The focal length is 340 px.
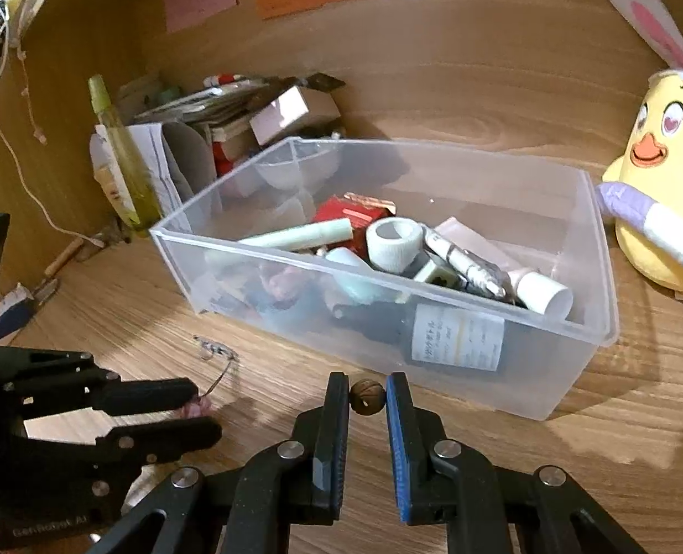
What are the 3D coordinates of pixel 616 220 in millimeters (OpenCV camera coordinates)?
(201, -46, 190)

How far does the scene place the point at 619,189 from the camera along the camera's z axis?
0.166 m

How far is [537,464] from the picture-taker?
4.87 inches

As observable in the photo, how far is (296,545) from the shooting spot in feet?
0.380

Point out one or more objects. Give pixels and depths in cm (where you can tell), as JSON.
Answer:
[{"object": "small brown bead", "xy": [367, 396], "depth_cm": 11.6}, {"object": "yellow-green bottle", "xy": [117, 149], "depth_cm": 31.4}, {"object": "clear plastic bin", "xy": [579, 242]}, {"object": "charm", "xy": [198, 406], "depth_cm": 16.9}]

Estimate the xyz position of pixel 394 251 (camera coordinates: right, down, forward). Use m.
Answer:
(0.035, -0.017, 0.228)

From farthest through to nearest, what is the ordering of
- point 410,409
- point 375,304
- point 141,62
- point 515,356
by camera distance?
point 141,62 → point 375,304 → point 515,356 → point 410,409

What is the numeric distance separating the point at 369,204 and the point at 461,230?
0.074 metres

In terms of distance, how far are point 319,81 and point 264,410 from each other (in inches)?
12.59

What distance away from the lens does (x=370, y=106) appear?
350 millimetres

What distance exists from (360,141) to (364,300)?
17.2cm

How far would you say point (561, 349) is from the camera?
0.106 meters

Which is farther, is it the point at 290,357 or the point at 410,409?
the point at 290,357

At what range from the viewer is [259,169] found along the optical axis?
0.273m

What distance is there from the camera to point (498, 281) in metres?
0.152

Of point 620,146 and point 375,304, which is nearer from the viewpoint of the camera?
point 375,304

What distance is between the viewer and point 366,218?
254 mm

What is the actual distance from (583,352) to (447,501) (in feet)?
0.265
